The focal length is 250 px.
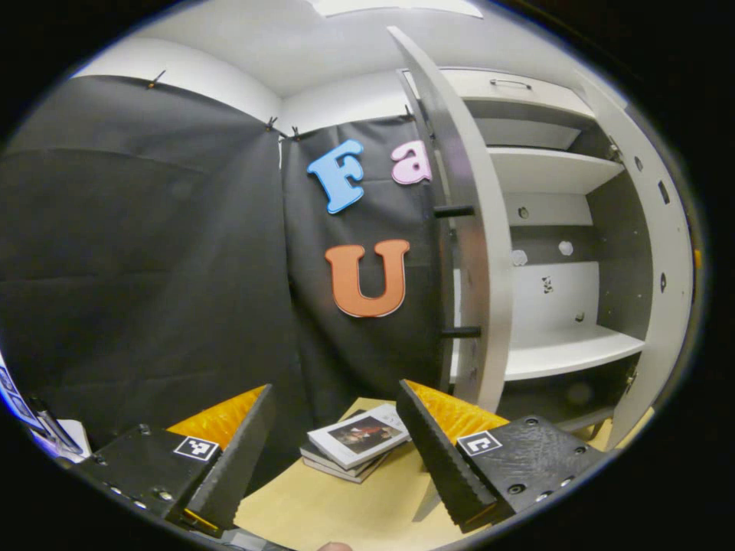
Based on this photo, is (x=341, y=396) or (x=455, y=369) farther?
(x=341, y=396)

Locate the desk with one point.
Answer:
[338, 513]

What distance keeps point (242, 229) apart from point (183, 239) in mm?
229

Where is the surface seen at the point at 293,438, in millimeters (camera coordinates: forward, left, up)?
(826, 301, -826)

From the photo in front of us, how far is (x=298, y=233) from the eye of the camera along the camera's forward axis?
3.169 feet

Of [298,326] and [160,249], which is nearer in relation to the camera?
[160,249]

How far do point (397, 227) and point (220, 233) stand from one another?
631 millimetres

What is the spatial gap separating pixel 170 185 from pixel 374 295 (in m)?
0.84

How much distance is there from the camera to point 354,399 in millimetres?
946

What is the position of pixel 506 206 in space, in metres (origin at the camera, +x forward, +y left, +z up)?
(0.563, -0.381, 0.210)

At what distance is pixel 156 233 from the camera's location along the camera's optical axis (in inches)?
19.44

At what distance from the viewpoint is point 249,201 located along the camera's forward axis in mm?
790

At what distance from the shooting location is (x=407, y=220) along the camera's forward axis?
34.97 inches

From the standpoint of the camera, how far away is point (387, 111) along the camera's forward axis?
3.057ft

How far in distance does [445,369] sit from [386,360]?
1.861ft

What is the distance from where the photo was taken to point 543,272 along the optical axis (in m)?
0.54

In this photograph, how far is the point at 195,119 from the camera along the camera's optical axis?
0.54 metres

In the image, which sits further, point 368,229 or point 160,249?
point 368,229
